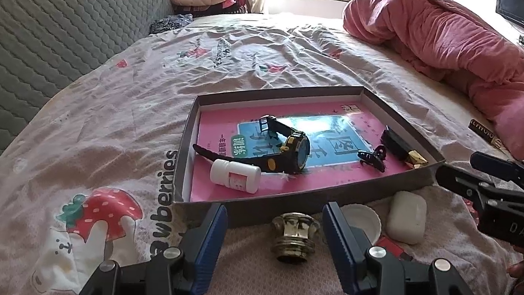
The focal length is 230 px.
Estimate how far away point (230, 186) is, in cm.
22.2
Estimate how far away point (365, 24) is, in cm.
88.1
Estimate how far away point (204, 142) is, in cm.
29.8
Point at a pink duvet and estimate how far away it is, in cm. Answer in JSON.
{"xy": [454, 51], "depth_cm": 46.0}
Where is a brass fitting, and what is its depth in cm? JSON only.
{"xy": [294, 237], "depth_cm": 17.1}
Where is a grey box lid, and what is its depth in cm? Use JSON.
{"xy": [189, 145], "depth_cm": 26.6}
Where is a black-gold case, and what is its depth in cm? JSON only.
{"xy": [404, 147], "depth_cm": 26.2}
